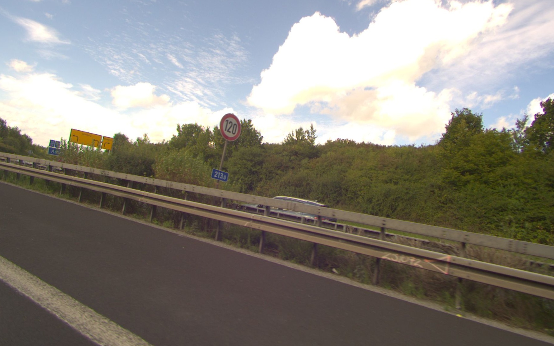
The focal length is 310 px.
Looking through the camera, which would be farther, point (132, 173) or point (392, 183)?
point (392, 183)

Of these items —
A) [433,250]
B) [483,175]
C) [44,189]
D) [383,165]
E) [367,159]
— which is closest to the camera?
[433,250]

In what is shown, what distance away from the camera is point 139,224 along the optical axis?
7.73 meters

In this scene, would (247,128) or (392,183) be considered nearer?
(392,183)

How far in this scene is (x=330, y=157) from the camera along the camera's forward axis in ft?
134

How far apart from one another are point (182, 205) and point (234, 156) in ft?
124

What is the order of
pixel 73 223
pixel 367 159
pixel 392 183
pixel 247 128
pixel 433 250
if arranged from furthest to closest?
pixel 247 128, pixel 367 159, pixel 392 183, pixel 73 223, pixel 433 250

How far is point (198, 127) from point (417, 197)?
48.4 m

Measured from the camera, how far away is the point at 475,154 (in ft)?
95.5

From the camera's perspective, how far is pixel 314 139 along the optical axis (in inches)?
1789

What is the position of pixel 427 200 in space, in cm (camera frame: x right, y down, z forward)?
(1420, 248, 2955)

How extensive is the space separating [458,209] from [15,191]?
30536 mm

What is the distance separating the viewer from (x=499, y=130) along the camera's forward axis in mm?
29701

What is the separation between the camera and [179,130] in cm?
6884

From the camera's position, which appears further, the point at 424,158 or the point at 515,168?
the point at 424,158

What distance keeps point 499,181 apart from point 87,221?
3081 cm

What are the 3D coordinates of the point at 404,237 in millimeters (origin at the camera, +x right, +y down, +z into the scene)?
(3231, 1578, 7927)

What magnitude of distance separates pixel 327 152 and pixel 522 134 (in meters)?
22.6

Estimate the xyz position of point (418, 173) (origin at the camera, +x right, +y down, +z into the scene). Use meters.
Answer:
(15.15, 0.10, 33.58)

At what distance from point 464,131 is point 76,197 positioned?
32.6 m

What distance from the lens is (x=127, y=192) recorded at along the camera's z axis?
972 centimetres

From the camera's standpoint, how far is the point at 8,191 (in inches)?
411

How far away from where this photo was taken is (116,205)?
12387 mm
